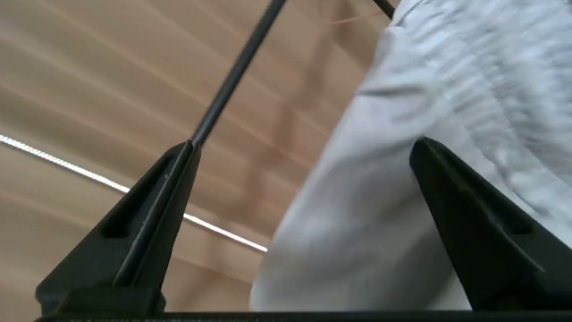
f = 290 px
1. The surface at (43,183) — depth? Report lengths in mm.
581
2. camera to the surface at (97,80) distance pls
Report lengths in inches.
24.0
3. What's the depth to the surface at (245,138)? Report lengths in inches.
30.3
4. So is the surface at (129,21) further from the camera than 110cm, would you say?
Nope
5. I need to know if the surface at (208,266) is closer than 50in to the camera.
Yep
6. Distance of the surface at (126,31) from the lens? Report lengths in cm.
62.1
